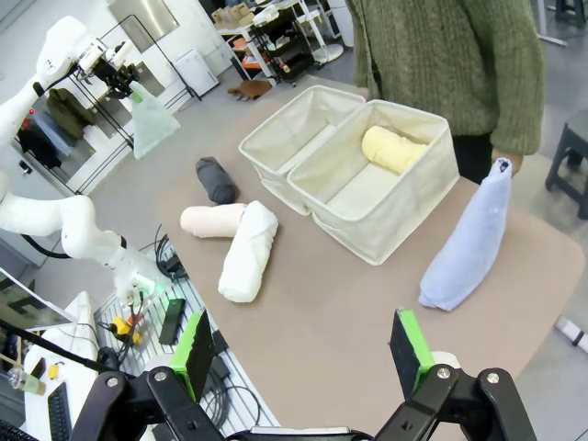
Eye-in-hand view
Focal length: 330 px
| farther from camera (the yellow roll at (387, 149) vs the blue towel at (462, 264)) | the yellow roll |
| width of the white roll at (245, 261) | 82 millimetres |
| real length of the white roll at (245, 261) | 221 millimetres |
